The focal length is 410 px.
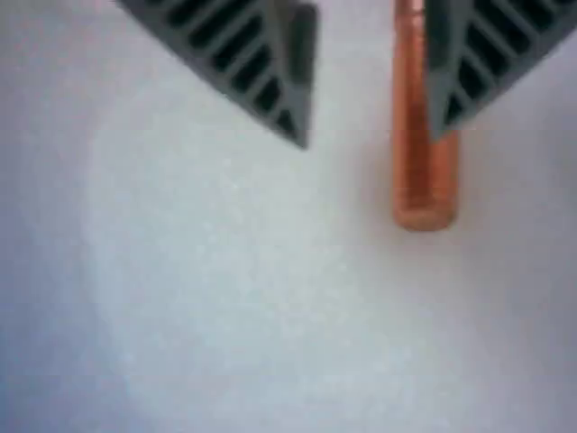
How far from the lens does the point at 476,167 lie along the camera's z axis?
134mm

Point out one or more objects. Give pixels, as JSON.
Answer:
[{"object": "copper bolt", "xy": [422, 170]}]
